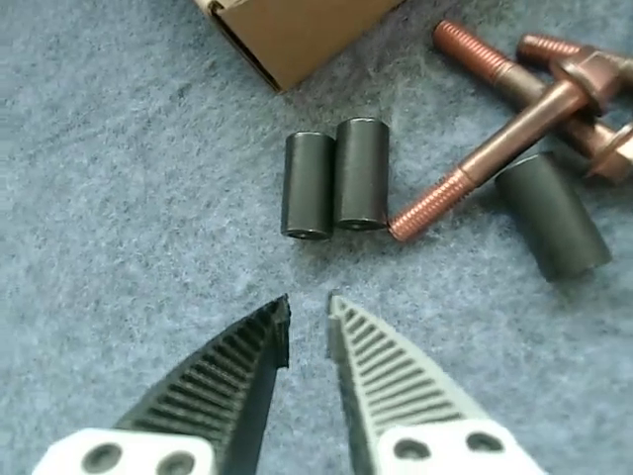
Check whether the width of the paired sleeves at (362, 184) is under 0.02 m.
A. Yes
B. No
B. No
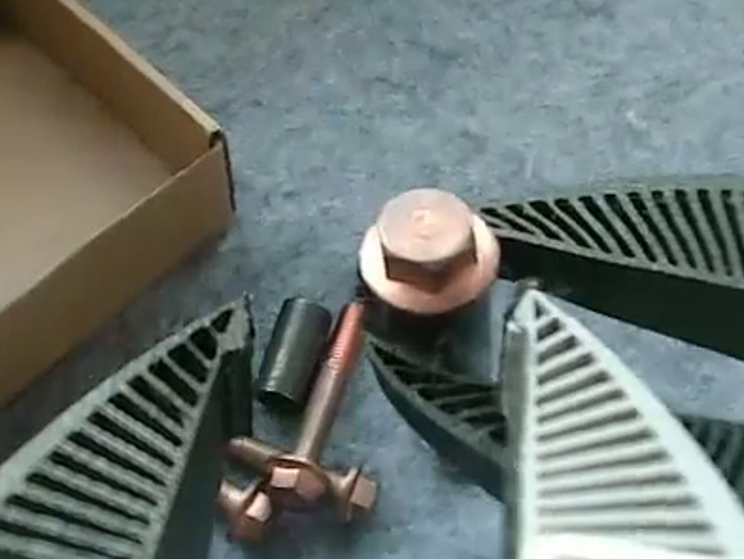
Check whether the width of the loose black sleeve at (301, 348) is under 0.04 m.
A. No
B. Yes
B. Yes
